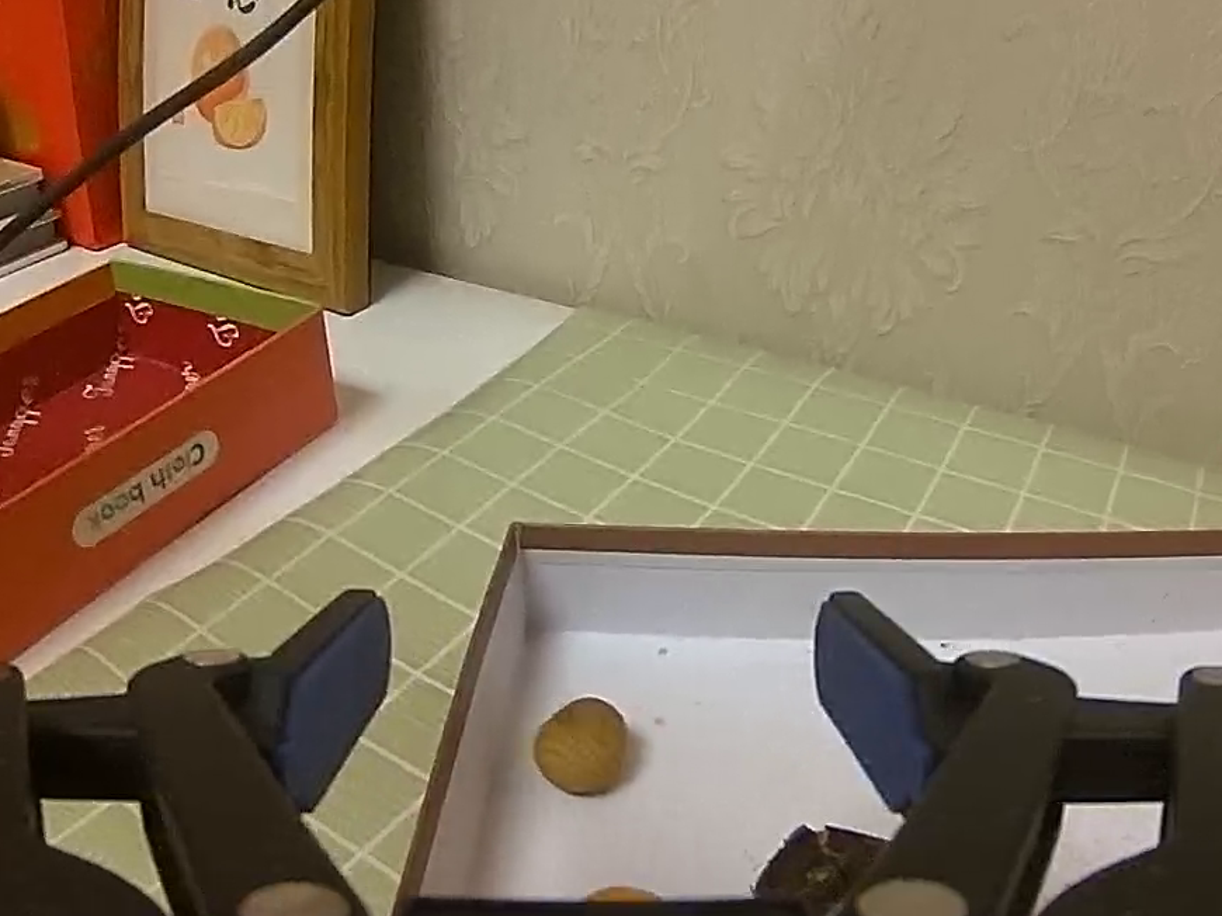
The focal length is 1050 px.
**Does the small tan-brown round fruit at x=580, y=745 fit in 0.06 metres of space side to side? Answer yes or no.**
Yes

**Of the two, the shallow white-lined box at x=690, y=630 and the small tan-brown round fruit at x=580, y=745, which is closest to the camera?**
The small tan-brown round fruit is closer to the camera.

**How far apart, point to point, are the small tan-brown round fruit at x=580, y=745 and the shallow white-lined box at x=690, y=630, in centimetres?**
I'd say 7.4 centimetres.

